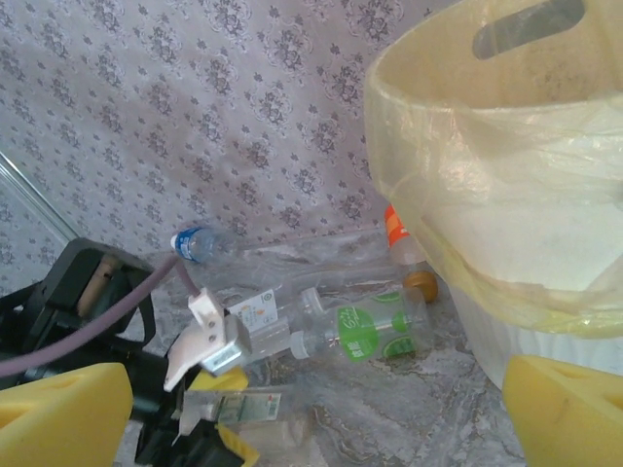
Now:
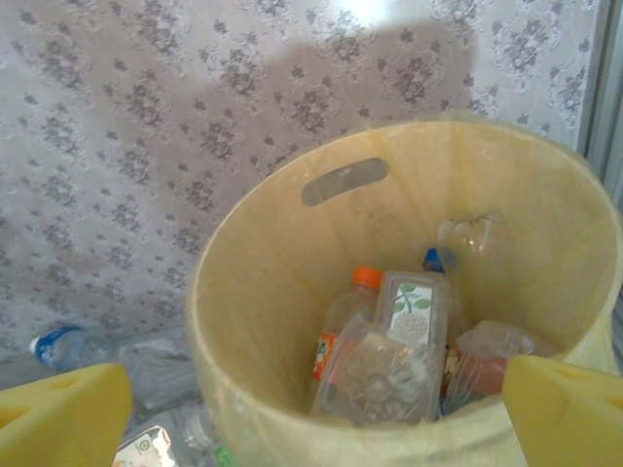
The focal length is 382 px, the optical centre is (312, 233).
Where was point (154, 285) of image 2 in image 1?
[284, 188]
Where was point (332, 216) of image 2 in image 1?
[501, 74]
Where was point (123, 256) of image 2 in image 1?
[261, 152]
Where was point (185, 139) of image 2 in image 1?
[342, 15]
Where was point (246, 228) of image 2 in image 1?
[416, 57]
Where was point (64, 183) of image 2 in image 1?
[224, 67]
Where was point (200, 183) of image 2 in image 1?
[348, 68]
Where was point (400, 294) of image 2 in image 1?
hidden
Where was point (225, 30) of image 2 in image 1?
out of view
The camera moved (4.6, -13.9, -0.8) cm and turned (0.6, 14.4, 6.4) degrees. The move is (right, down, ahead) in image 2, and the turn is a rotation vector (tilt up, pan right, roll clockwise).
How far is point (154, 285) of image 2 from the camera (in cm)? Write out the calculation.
In image 1: (284, 188)
Lens distortion: small
With the camera's turn undone = (284, 188) rotated by (-0.6, -14.4, -6.4) degrees = (179, 199)
Parallax in y = 199 − 285 = -86 px
Pixels from centre = 199 − 233 = -34 px
Depth = (focal length × move down − pixels from centre × move ahead) ÷ parallax = (382 × (-13.9) − (-34) × (-0.8)) ÷ (-86) = (-5309.8 − 27.2) ÷ (-86) = -5337 ÷ (-86) = 62.1 cm
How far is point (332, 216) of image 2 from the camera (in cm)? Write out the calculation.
In image 1: (501, 74)
Lens distortion: small
With the camera's turn undone = (501, 74) rotated by (-0.6, -14.4, -6.4) degrees = (376, 78)
Parallax in y = 78 − 216 = -138 px
Pixels from centre = 78 − 233 = -155 px
Depth = (focal length × move down − pixels from centre × move ahead) ÷ parallax = (382 × (-13.9) − (-155) × (-0.8)) ÷ (-138) = (-5309.8 − 124) ÷ (-138) = -5433.8 ÷ (-138) = 39.4 cm
